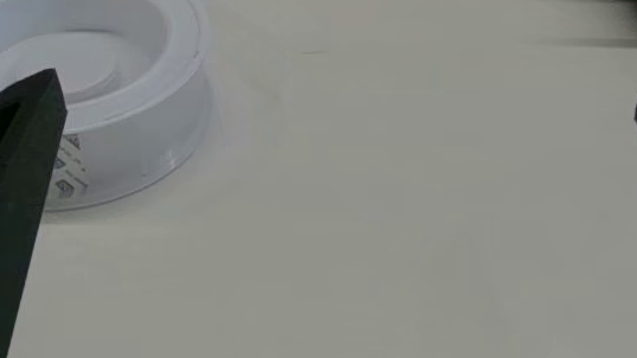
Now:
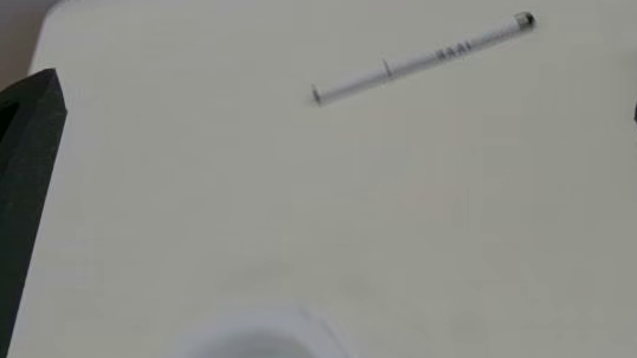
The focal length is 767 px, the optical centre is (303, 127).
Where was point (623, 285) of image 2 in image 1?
[484, 46]
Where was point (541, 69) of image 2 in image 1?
out of view
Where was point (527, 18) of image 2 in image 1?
out of view
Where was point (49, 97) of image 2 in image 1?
on the gripper
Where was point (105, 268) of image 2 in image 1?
out of view
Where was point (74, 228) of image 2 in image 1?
out of view
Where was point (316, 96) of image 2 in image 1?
out of view
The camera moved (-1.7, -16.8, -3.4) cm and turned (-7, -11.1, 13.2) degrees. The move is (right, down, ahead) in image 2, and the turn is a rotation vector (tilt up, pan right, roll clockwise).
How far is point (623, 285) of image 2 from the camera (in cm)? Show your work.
Match in image 1: (484, 46)
Lens distortion: small
Without the rotation = (484, 46) rotated by (7, 11.1, -13.2) degrees = (619, -120)
Parallax in y = -120 - 285 = -405 px
Pixels from centre = -120 - 127 = -247 px
Depth = (focal length * move down - pixels from centre * move ahead) / parallax = (767 * (-16.8) - (-247) * (-3.4)) / (-405) = (-12885.6 - 839.8) / (-405) = -13725.4 / (-405) = 33.9 cm
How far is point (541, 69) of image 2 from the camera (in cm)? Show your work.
Match in image 1: out of view, so can't triangulate
Depth by eye ≈ 43.2 cm
